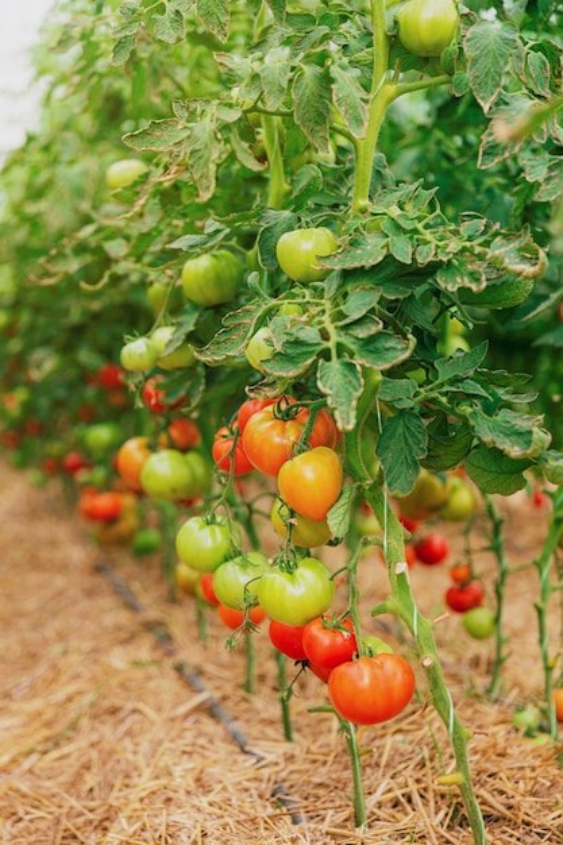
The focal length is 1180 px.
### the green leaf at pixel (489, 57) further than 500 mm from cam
yep

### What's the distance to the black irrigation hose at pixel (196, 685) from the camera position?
about 170.2 cm

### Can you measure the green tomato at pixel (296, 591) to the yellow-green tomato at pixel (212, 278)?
about 33.2 cm

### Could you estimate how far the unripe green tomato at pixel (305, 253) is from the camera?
about 101.5 cm

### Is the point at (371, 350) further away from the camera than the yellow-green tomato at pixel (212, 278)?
nope

